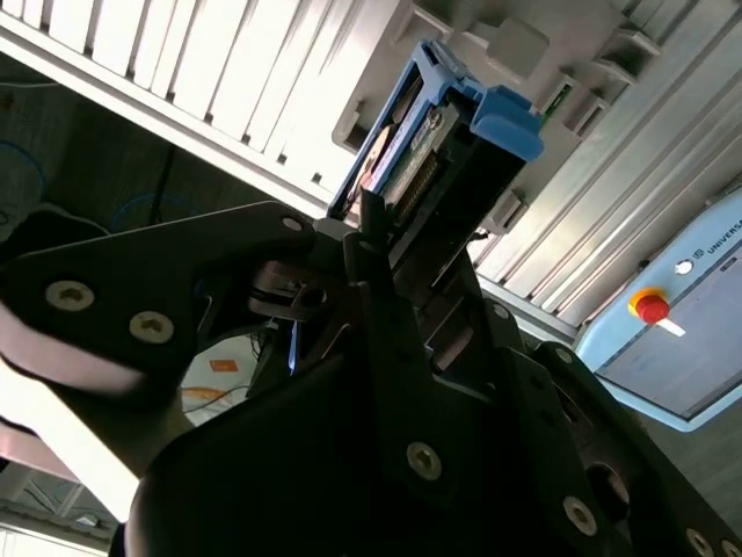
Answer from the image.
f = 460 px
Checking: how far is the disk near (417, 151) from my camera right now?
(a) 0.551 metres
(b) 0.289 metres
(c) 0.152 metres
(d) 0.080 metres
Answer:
(c)
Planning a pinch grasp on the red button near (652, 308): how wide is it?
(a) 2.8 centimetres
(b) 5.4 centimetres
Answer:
(a)
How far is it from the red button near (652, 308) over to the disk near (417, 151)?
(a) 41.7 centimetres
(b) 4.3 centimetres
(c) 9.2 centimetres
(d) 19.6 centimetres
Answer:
(a)
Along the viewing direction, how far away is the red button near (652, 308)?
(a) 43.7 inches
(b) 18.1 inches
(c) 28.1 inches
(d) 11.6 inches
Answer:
(b)
